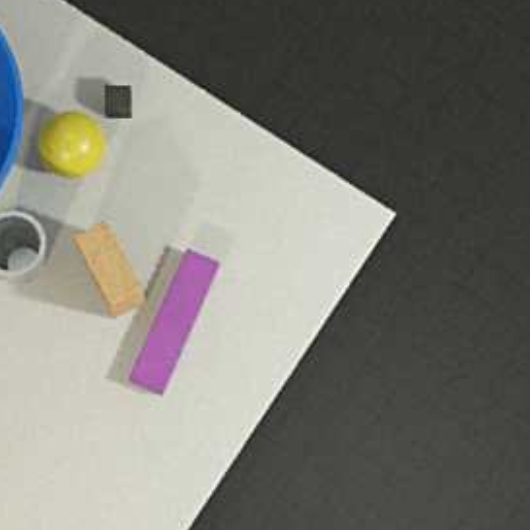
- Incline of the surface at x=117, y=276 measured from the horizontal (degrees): 0 degrees
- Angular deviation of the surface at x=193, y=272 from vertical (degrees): 90 degrees
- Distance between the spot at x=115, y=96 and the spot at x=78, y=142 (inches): 2.7in
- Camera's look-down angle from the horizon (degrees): 76 degrees
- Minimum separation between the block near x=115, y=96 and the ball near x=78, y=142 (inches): 0.6in
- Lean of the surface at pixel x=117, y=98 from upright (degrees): 89 degrees
